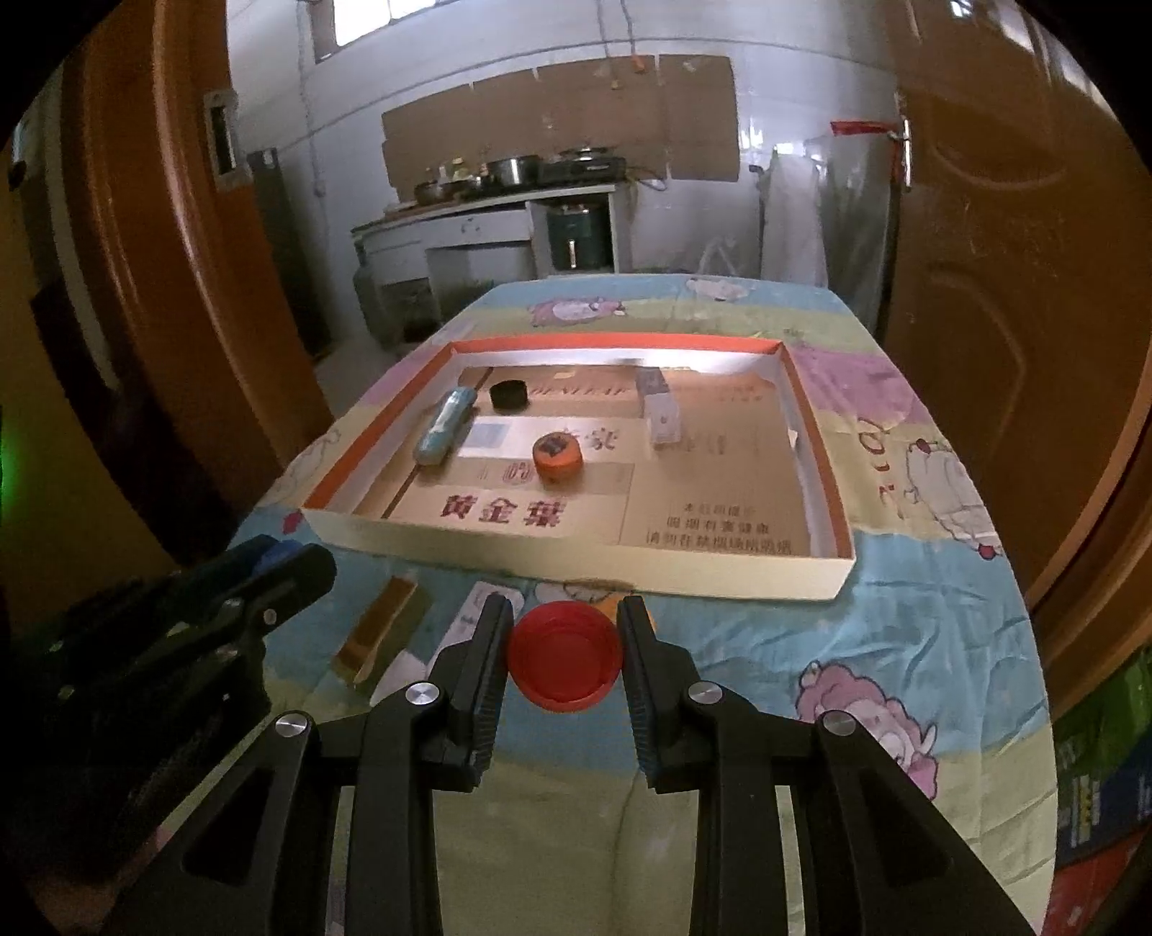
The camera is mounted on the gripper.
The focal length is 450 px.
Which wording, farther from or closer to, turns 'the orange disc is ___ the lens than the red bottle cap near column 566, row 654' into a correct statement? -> farther from
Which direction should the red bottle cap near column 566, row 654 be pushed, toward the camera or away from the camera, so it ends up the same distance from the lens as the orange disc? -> away from the camera
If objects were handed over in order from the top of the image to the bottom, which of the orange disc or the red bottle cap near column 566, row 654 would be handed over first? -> the orange disc
